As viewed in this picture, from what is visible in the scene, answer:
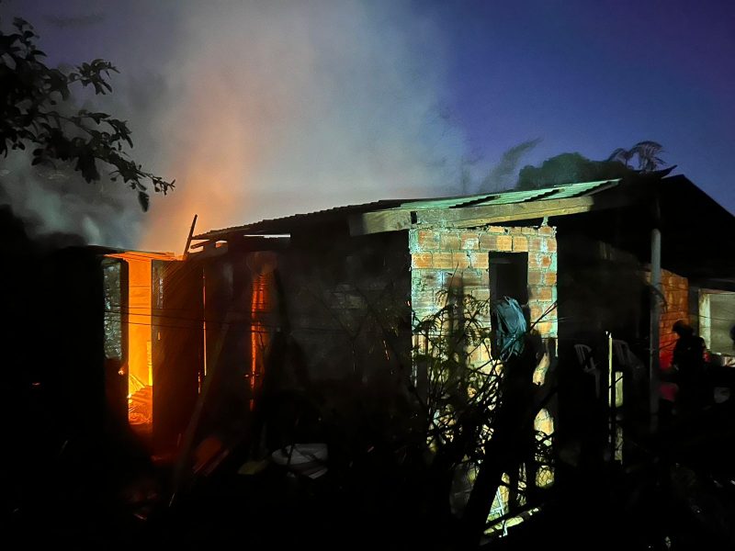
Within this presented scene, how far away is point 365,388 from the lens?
17.6 ft

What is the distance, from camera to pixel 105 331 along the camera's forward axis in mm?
7844

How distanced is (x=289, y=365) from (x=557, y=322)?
354 centimetres

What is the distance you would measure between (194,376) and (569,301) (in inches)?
252

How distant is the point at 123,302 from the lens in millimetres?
8031

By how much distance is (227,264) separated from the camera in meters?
8.53

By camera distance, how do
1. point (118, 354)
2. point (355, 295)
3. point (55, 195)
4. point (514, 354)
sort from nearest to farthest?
point (514, 354), point (355, 295), point (118, 354), point (55, 195)

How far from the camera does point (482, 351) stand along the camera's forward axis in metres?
5.35

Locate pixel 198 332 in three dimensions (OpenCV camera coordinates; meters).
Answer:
(-3.07, 1.04, 8.87)

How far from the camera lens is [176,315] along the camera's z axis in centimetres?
862

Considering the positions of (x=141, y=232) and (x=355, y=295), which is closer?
(x=355, y=295)

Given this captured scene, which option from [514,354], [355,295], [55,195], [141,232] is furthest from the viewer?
[141,232]

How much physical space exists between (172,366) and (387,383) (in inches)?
193

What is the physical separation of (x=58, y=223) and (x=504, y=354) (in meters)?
12.0

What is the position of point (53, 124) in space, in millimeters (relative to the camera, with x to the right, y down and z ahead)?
(-8606, -4145, 13367)

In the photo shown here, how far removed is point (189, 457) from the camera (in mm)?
5855

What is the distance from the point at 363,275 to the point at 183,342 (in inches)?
183

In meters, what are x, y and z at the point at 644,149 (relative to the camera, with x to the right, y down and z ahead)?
(10.20, -4.65, 17.94)

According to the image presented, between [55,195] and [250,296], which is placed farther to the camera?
[55,195]

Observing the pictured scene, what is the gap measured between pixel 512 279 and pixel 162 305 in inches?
228

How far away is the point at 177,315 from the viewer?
28.3ft

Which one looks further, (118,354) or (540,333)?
(118,354)

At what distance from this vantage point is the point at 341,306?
5871 mm
